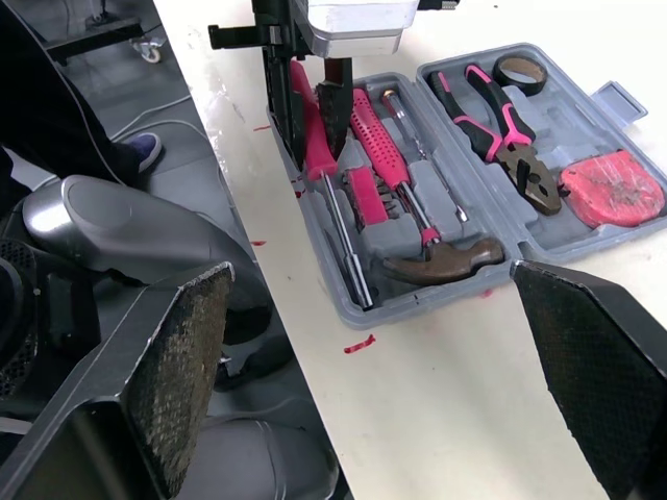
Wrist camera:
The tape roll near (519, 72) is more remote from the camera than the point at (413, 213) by 64 mm.
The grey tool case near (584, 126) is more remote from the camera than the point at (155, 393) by 245 mm.
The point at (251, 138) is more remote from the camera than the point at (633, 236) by 68 mm.
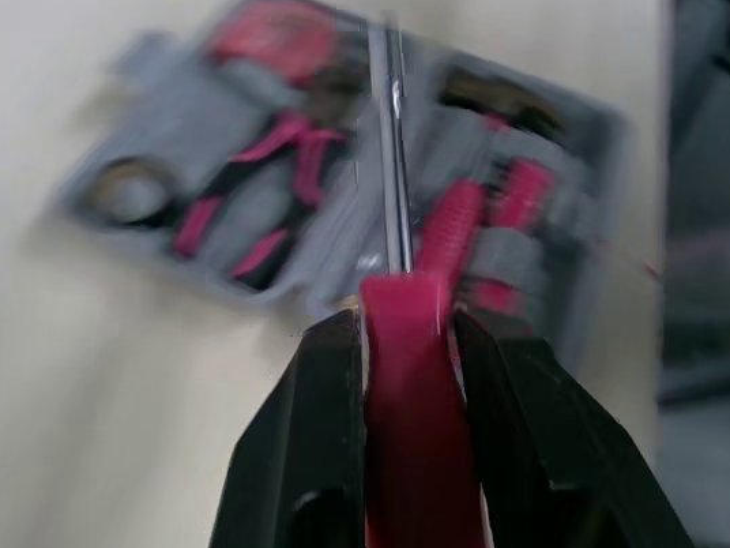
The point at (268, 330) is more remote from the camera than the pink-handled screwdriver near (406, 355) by 134 mm.
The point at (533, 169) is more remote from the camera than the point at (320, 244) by 37 mm.
